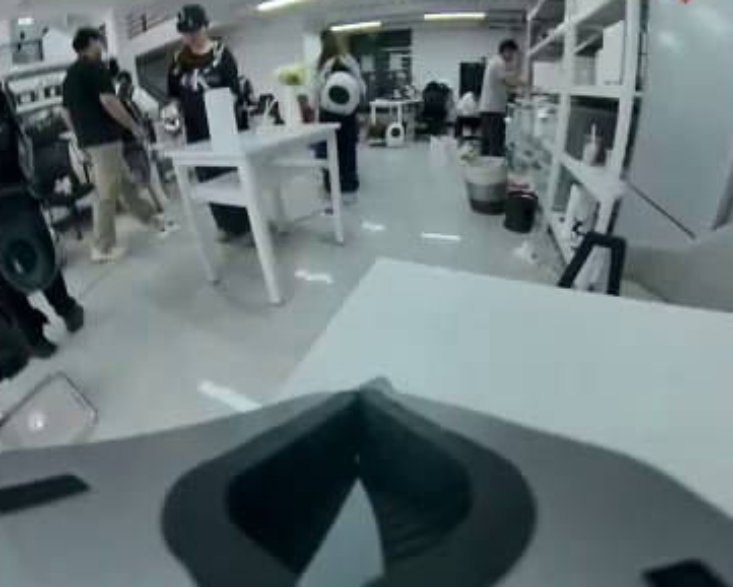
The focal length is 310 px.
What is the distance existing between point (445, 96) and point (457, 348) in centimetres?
651.8

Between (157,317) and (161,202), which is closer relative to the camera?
(157,317)

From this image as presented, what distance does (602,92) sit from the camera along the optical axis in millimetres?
973

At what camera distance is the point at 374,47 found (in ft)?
16.483

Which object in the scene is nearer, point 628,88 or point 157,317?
point 628,88

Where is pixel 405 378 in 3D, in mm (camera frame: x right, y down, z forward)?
(36, 80, 288)

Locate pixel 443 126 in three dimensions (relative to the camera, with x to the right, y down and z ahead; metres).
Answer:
(1.613, -3.357, 5.578)

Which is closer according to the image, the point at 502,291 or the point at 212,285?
the point at 502,291

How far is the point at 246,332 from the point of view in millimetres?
1420

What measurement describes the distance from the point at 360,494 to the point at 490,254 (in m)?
1.903

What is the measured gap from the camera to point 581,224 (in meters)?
1.567

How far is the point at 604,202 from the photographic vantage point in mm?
1029

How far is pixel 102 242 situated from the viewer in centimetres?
200.4

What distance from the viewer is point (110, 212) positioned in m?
1.954

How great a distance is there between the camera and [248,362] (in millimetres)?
1269

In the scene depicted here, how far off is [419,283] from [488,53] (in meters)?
6.806

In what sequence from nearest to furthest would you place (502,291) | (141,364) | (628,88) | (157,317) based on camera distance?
(502,291)
(628,88)
(141,364)
(157,317)

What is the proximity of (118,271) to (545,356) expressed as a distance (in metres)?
2.561

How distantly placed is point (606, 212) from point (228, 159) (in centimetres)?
156.8

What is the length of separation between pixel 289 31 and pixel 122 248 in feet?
16.892

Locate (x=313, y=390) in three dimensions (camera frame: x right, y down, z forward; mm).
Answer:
(-47, 89, 277)

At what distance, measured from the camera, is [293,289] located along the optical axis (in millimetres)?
1678

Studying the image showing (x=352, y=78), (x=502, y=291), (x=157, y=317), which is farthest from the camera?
(x=352, y=78)
